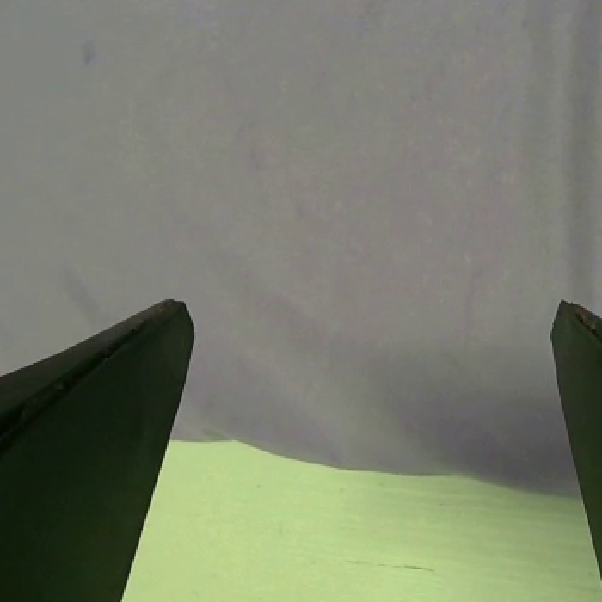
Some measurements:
The distance separating the cloth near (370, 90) from the fingertips is fourteen centimetres.
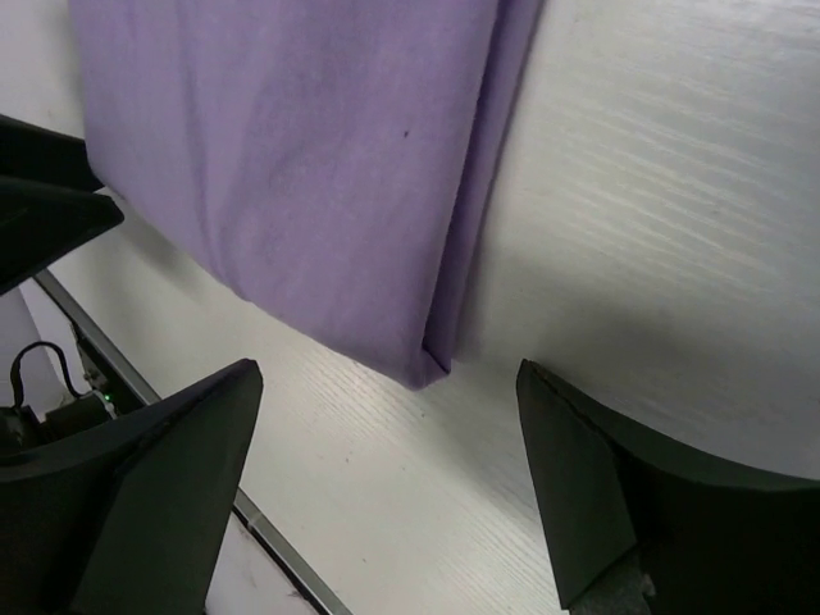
The distance separating the lavender cloth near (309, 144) from the fingertips is eight centimetres.
